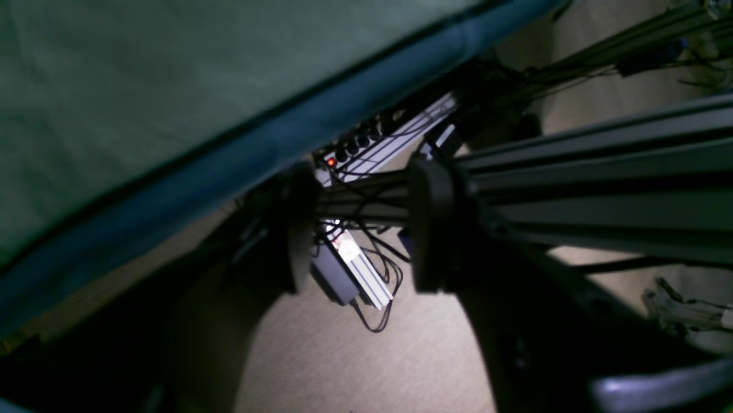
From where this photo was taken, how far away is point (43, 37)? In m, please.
0.123 metres
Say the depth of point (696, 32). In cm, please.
63.7 centimetres
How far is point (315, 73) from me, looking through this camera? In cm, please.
16.2 centimetres
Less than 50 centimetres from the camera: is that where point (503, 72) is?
no
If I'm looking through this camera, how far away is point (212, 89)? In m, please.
0.144 metres
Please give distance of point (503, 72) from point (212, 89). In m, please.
1.213 metres
